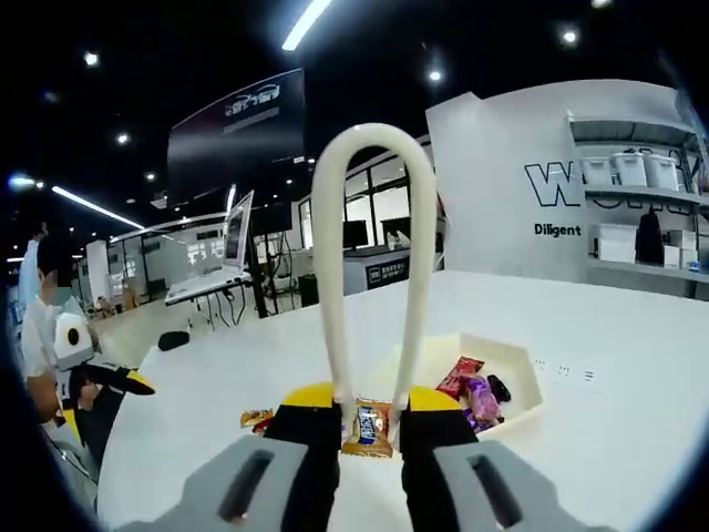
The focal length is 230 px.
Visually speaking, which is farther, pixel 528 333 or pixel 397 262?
pixel 397 262

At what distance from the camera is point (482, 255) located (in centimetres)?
235.5

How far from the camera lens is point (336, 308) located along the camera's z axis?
64 millimetres

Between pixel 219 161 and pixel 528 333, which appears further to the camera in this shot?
pixel 219 161

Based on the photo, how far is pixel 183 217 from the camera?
397.9cm

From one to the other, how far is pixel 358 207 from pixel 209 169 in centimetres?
413.3

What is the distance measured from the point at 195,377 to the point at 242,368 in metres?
0.094

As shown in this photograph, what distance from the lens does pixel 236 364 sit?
0.355 metres

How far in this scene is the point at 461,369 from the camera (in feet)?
0.844

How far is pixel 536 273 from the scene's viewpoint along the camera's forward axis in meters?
1.957

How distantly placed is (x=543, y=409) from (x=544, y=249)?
7.715 feet

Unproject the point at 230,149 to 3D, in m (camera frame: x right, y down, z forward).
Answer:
(-0.423, -0.403, 0.548)

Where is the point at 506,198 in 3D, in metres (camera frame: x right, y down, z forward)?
(1.482, -0.856, 2.063)

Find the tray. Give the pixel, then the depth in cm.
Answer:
(521,382), 21.3 cm

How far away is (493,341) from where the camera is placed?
28.6 centimetres

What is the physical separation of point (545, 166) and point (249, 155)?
8.158 ft

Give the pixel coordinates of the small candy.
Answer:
[367, 427]

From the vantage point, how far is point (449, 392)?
22.1 centimetres

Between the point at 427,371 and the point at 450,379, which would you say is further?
the point at 427,371
